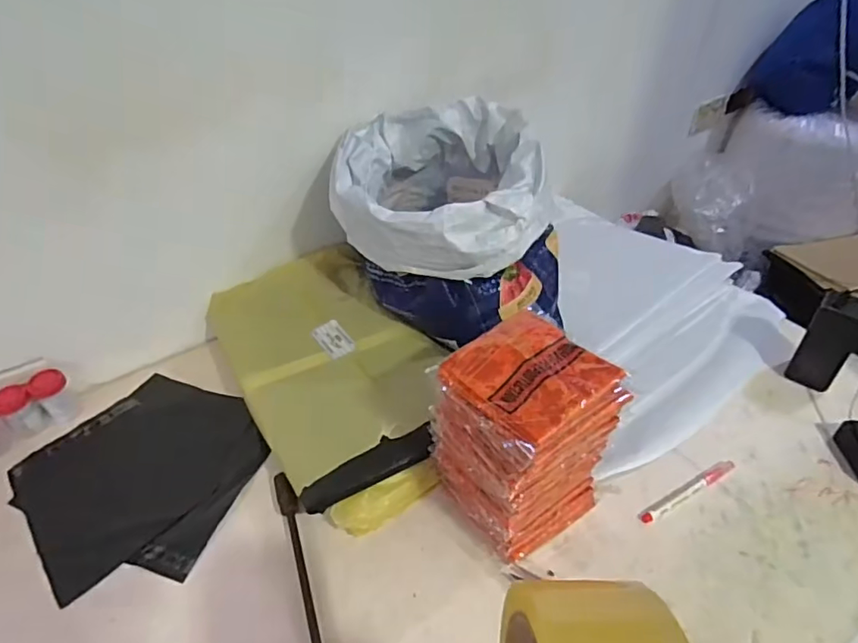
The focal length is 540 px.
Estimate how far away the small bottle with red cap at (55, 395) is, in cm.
74.9
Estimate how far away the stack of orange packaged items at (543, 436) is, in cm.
57.1
